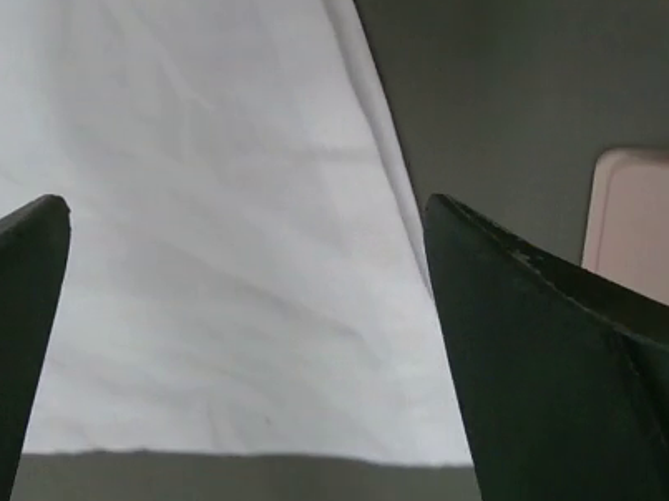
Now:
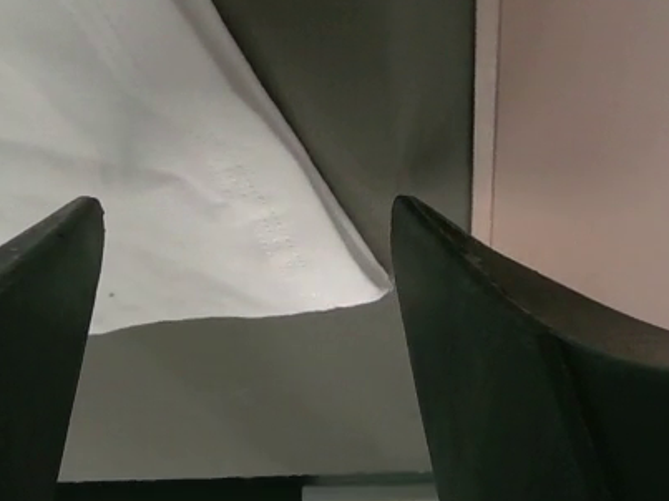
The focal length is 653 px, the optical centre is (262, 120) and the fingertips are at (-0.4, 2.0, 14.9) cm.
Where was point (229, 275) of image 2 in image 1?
[370, 420]
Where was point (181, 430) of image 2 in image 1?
out of view
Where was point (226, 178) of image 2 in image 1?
[392, 340]
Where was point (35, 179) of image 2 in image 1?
[258, 314]
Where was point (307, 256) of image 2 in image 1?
[435, 412]
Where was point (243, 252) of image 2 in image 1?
[387, 402]
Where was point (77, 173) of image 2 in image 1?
[289, 316]
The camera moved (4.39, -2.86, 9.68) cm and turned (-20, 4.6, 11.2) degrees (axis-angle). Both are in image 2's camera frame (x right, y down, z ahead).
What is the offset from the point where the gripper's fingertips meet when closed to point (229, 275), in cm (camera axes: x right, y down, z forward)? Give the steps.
In image 1: (370, 420)
Lens distortion: small
Corrected for the turn = (370, 420) rotated by (20, -4.6, -11.2) degrees = (340, 154)
Disparity in y = 154 − 275 = -121 px
Pixels from centre = 154 − 120 = 34 px
Depth = (focal length × move down − pixels from centre × move ahead) / disparity = (653 × (-2.86) − 34 × 9.68) / (-121) = (-1867.58 − 329.12) / (-121) = -2196.7 / (-121) = 18.2 cm
Right of the camera = (x − centre x) × depth / focal length = (229 − 262) × 18.2 / 653 = -0.9 cm
Down from the camera = (y − centre y) × depth / focal length = (275 − 120) × 18.2 / 653 = 4.3 cm
Offset = (right, down, depth) − fingertips = (-0.9, 4.3, 18.2) − (-0.4, 2.0, 14.9) = (-0.5, 2.3, 3.3) cm
Would closing now pinch that exact spot? no
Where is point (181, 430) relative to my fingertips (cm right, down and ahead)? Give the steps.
In image 1: out of view, so can't triangulate
Estimated depth ≈ 27.8 cm
Right of the camera ≈ -3.5 cm
Down from the camera ≈ 13.4 cm
Offset = (right, down, depth) − fingertips = (-3.5, 13.4, 27.8) − (-0.4, 2.0, 14.9) = (-3.1, 11.4, 12.9) cm
Would closing now pinch that exact spot? no
